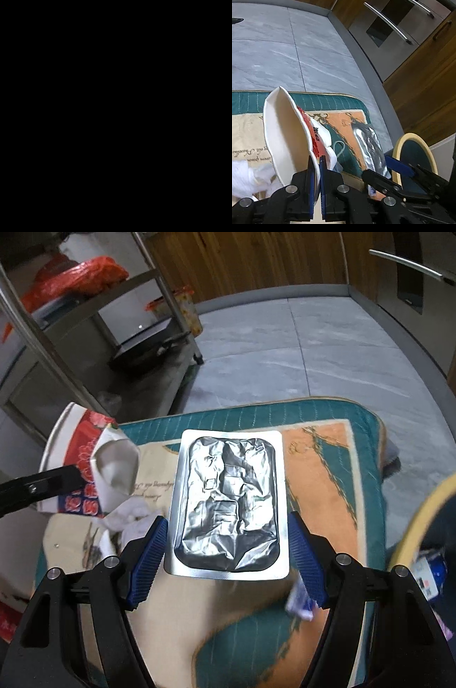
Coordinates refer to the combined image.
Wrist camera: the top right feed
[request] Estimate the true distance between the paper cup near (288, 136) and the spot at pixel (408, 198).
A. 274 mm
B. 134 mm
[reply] B
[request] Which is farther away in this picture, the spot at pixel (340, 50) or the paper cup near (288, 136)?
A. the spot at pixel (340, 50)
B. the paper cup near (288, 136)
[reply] A
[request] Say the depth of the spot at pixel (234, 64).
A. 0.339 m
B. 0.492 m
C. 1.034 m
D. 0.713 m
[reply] B
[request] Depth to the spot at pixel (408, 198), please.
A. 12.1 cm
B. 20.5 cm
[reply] A
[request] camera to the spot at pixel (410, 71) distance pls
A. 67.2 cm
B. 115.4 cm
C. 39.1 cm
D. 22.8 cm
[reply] A
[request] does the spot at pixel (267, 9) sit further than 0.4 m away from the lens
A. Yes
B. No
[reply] A
